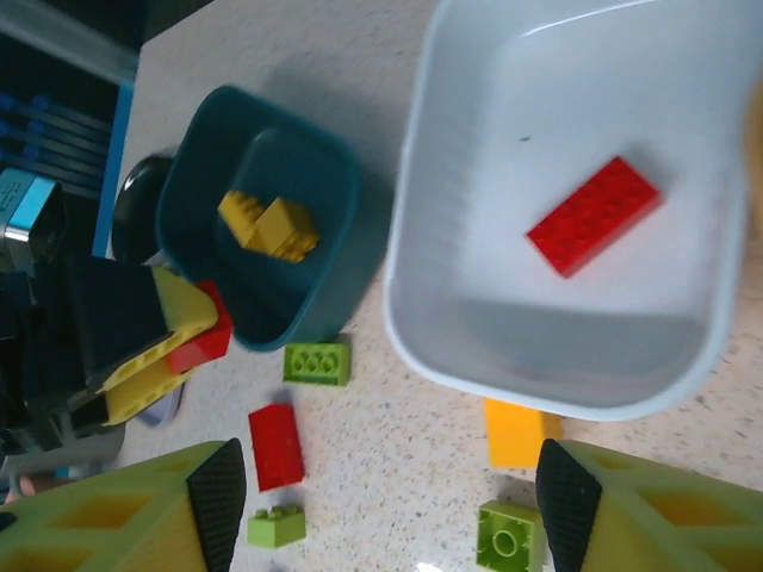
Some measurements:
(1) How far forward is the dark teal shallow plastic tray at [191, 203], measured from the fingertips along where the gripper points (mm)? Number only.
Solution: 385
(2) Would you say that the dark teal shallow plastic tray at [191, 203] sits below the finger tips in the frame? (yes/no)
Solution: no
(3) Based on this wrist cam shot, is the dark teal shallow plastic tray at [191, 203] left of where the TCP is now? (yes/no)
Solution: yes
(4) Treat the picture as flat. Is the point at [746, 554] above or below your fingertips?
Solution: below
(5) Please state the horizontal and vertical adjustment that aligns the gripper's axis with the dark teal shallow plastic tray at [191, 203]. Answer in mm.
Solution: left by 194 and down by 54
